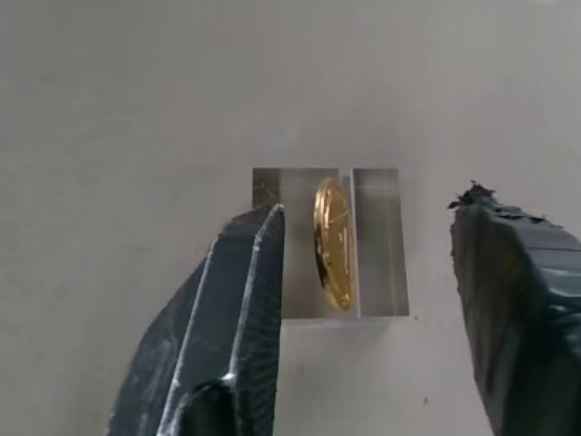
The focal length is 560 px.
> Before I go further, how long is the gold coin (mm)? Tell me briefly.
30 millimeters end to end.
